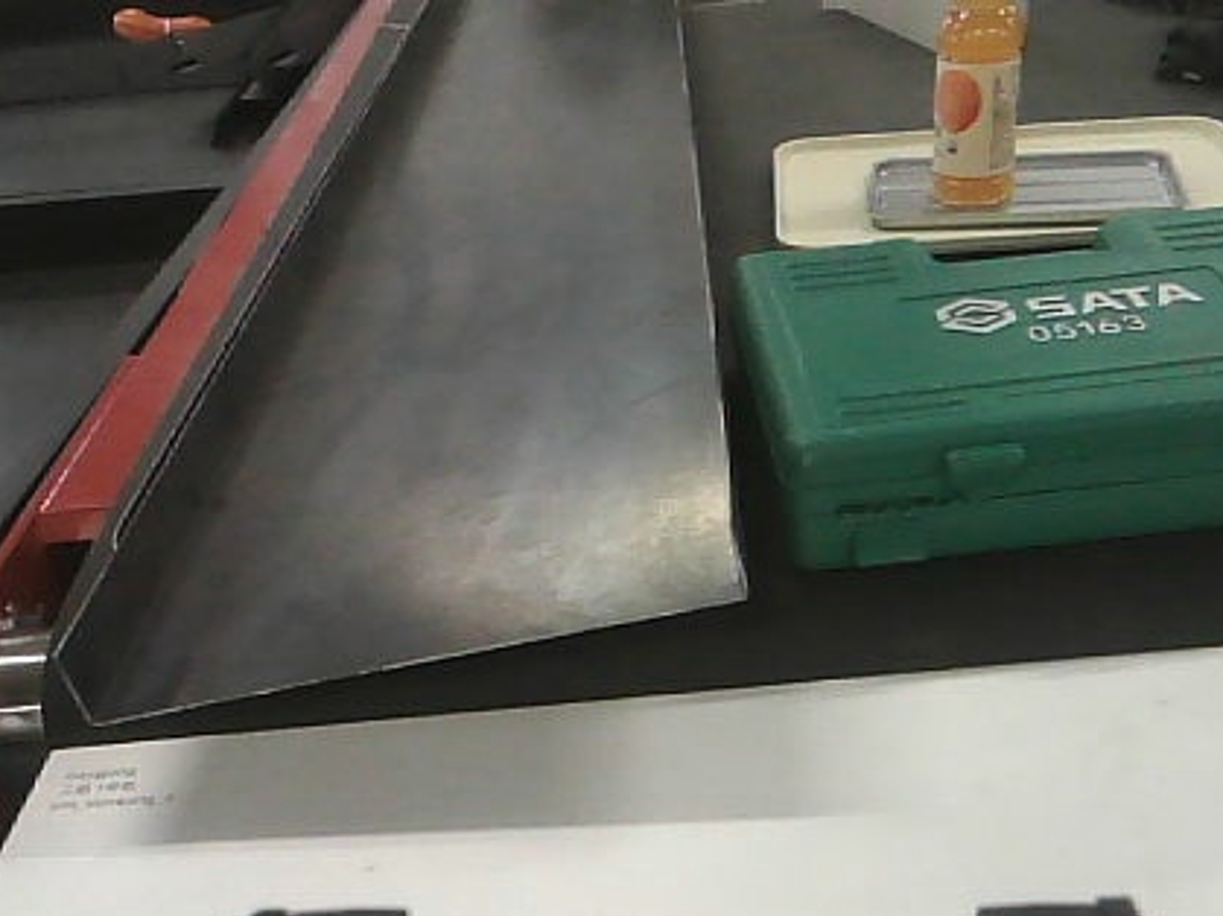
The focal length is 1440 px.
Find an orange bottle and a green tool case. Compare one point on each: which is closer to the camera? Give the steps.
Orange bottle: at (988, 176), depth ≈ 108.5 cm
Green tool case: at (1206, 366), depth ≈ 70.5 cm
Comparison: 70.5 < 108.5
Closer: green tool case
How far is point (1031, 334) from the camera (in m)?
0.747
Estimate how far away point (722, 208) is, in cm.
116.3
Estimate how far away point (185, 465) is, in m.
0.784
